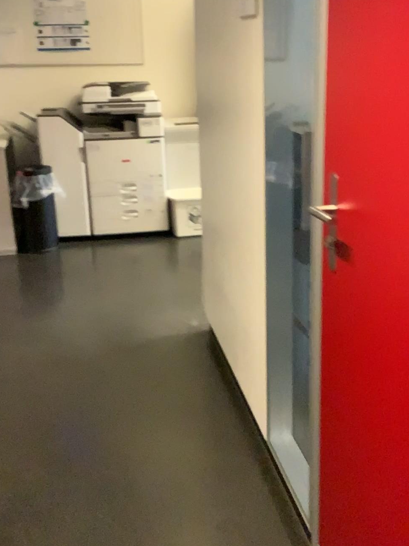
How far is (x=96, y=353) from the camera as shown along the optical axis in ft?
10.9

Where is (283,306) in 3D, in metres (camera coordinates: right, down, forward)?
(0.26, 0.11, 2.27)

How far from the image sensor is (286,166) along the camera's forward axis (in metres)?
2.10

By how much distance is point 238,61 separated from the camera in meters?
2.61

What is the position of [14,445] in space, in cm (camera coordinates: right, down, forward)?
(-70, 64, 257)

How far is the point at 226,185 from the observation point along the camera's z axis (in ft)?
9.26

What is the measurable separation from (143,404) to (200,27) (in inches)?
62.0

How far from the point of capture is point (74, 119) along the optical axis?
5.00m

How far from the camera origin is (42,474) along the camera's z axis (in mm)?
2395

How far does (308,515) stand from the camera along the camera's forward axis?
2042mm

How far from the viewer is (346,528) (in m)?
1.64

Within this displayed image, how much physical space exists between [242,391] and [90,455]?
2.08 ft

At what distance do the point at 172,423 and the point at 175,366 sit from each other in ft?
1.65

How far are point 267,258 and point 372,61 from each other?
3.50 ft

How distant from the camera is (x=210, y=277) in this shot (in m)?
3.32

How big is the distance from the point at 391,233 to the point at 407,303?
14 centimetres

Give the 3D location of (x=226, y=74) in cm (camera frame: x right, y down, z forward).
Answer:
(9, -80, 270)

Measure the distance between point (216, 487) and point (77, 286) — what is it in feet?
7.21
